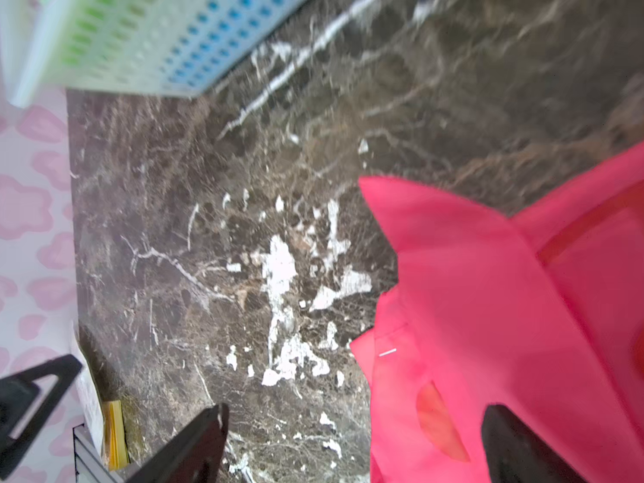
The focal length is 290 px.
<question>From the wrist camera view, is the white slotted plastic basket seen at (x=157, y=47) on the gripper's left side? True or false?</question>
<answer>true</answer>
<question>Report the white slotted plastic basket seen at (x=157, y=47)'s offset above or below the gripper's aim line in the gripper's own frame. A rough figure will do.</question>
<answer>11 centimeters up</answer>
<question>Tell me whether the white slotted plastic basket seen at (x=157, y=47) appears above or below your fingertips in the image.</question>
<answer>above</answer>
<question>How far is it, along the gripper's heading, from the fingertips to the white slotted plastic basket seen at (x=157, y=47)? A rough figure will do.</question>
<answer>13 centimeters</answer>
